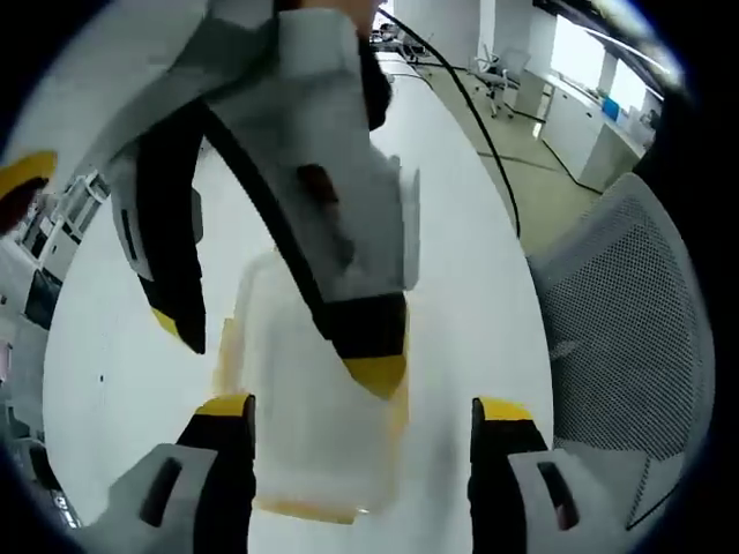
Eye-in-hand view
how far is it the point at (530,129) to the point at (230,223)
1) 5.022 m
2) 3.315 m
2) 3.315 m
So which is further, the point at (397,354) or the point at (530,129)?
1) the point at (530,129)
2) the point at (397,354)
1) the point at (530,129)
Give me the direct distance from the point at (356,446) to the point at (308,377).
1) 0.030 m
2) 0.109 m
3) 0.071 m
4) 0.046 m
3) 0.071 m
